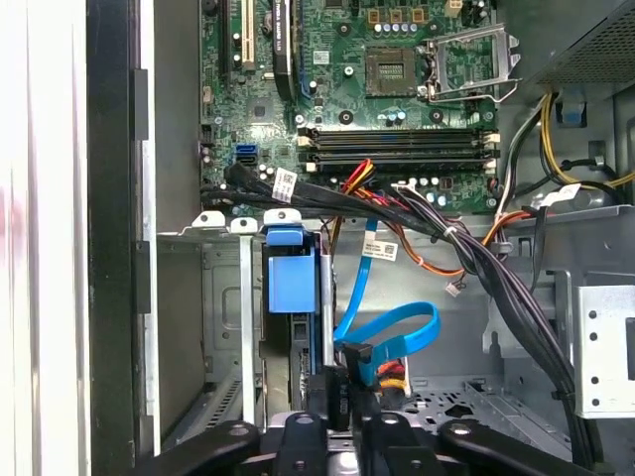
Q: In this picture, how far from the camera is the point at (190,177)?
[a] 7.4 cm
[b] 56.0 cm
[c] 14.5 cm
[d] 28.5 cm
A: [d]
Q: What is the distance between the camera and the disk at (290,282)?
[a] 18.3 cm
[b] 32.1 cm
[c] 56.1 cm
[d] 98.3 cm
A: [a]
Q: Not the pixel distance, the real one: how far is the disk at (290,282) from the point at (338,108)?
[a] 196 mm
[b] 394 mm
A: [a]
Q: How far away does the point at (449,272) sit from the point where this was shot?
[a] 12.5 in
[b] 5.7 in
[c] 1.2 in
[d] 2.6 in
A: [a]
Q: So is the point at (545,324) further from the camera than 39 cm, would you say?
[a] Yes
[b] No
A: [b]
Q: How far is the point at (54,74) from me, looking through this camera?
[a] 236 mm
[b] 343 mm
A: [b]
